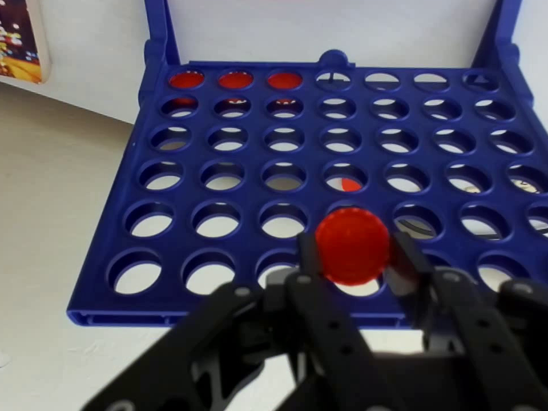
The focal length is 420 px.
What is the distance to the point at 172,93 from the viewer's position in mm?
285

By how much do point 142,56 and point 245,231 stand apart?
0.731ft

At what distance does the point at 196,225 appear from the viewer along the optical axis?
8.73 inches

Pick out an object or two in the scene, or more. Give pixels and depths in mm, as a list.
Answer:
- red disc (351, 247): 169 mm
- blue gameboard (311, 124): 266 mm

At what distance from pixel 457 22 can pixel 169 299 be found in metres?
0.302

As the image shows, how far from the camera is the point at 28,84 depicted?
0.373 meters

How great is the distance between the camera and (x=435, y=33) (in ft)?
1.101

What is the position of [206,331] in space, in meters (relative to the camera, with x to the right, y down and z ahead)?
(-0.016, 0.030, 0.100)

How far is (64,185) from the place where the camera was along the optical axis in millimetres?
400

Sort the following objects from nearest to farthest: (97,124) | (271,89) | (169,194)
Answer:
(169,194) < (271,89) < (97,124)

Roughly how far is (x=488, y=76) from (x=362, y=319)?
0.715ft

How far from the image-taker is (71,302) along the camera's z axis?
7.19 inches

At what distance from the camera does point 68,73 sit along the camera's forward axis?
0.369m

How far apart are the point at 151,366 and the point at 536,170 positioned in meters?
0.238

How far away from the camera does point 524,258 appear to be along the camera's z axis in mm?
200

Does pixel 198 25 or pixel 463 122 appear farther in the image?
pixel 198 25

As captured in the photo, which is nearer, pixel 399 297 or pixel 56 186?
pixel 399 297

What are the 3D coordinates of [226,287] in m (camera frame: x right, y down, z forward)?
(-0.014, 0.024, 0.120)
